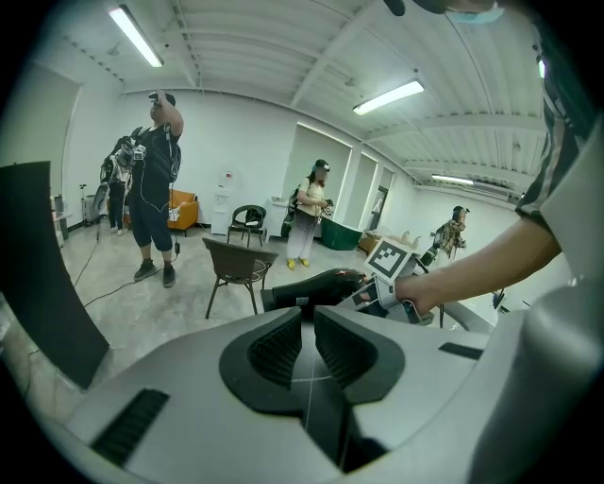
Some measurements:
> Depth check: which is nearer the camera, the spot at pixel (345, 302) or the spot at pixel (379, 180)?
the spot at pixel (345, 302)
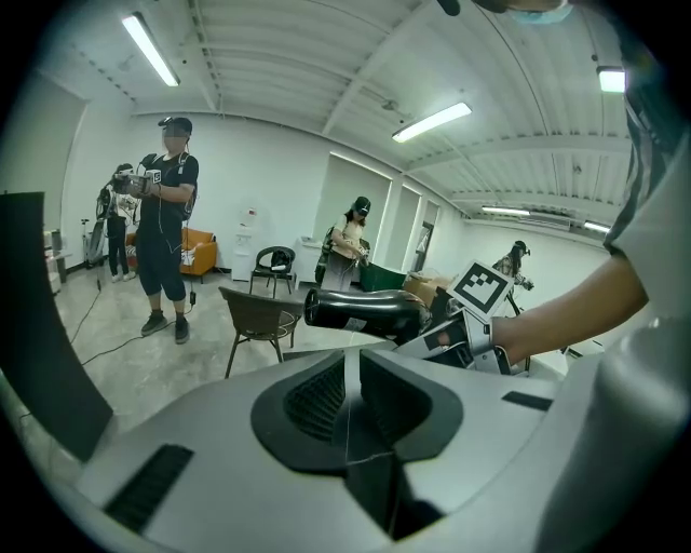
> Depth check: which is nearer the camera, the spot at pixel (298, 135) or the spot at pixel (381, 172)?
the spot at pixel (298, 135)
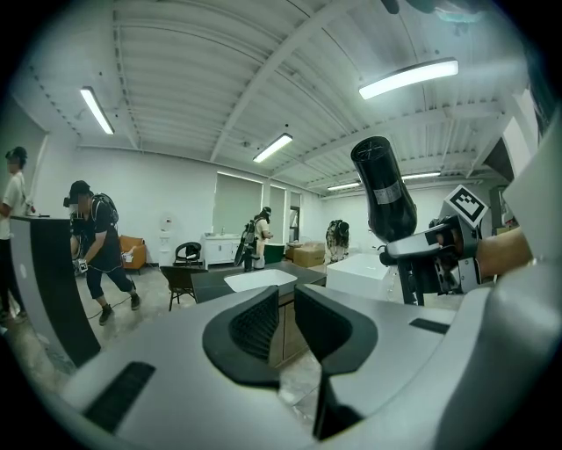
> Depth check: which is nearer the camera, the spot at pixel (342, 263) or the dryer near (384, 189)?
the dryer near (384, 189)
